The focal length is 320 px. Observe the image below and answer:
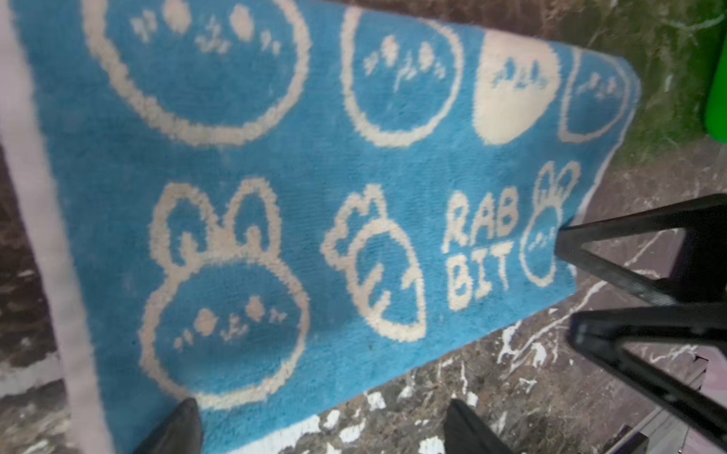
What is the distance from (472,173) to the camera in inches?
6.01

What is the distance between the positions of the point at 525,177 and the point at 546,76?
0.043m

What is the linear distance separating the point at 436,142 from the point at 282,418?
12.0 centimetres

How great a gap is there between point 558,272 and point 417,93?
0.162 m

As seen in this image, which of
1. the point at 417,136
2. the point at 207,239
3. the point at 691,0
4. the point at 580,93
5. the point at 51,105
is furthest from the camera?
the point at 691,0

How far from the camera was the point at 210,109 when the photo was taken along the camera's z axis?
0.289ft

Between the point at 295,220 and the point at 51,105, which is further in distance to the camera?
the point at 295,220

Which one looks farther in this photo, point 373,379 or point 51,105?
point 373,379

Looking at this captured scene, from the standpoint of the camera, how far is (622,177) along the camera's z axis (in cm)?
26.6

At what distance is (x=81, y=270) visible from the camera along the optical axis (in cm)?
8.0

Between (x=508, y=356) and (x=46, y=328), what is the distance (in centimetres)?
24.8

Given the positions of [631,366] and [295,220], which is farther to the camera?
[631,366]

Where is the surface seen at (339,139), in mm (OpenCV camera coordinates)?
(-9, -28, 112)

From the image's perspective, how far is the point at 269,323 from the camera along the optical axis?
0.367ft

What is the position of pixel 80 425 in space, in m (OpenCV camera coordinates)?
(-0.090, 0.060, 0.090)

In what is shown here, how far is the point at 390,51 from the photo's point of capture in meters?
0.114

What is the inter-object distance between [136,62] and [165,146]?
0.020 meters

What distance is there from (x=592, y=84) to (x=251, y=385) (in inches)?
8.28

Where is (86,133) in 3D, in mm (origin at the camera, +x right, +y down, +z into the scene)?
(-72, -23, 74)

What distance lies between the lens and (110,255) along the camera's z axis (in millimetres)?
82

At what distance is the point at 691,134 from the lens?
1.050 feet

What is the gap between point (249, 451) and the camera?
130 mm

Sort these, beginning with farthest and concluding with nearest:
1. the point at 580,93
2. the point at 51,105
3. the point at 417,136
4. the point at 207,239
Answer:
the point at 580,93 → the point at 417,136 → the point at 207,239 → the point at 51,105
